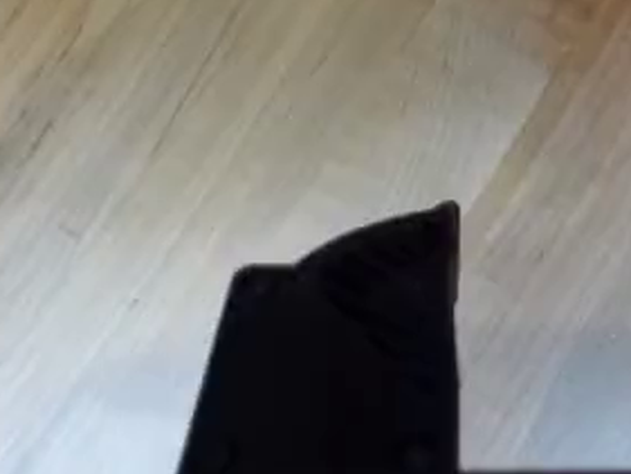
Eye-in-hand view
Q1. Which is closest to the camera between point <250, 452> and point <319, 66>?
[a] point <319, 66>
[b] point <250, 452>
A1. b

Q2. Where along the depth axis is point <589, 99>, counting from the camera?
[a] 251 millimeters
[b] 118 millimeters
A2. a

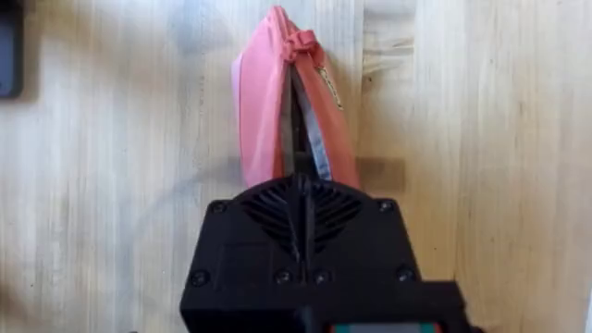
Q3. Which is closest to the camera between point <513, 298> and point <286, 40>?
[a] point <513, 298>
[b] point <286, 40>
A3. b

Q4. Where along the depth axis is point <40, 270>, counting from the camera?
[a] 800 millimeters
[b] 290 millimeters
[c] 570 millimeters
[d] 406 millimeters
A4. b

